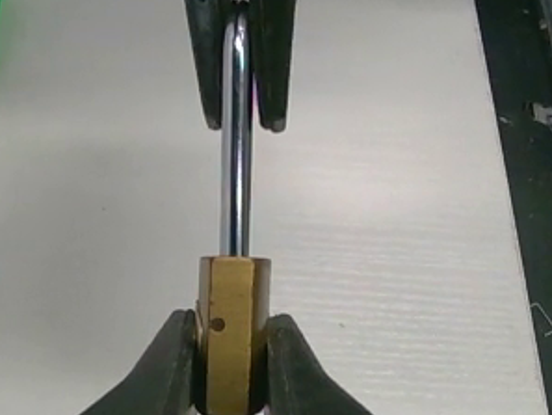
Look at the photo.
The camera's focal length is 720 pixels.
**Question:** How far does the camera sit from the spot at x=97, y=257? Reply in plain English.
**Answer:** The camera's distance to the spot at x=97, y=257 comes out to 25.8 cm.

**Question:** Compare the depth of the spot at x=62, y=19 and the spot at x=2, y=177. Which is farther? Reply in plain English.
**Answer:** Between the spot at x=62, y=19 and the spot at x=2, y=177, the one lying at greater depth is the spot at x=62, y=19.

**Question:** Is the spot at x=478, y=40 more distant from the camera than 61 cm? True or false?
**Answer:** false

**Question:** Now find how far the spot at x=478, y=40 is from the spot at x=69, y=205. Reply in plain English.
**Answer:** The distance separating the spot at x=69, y=205 and the spot at x=478, y=40 is roughly 19.6 cm.

